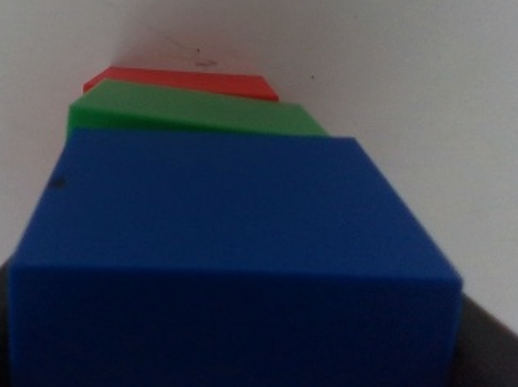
shift to point the jaws at the green cube at [195, 113] = left by 0.1 inches, up by 0.6 inches
shift to point the jaws at the blue cube at [228, 269] = right by 0.0 inches, up by 0.9 inches
end effector to the green cube at [195, 113] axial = 1.7 inches
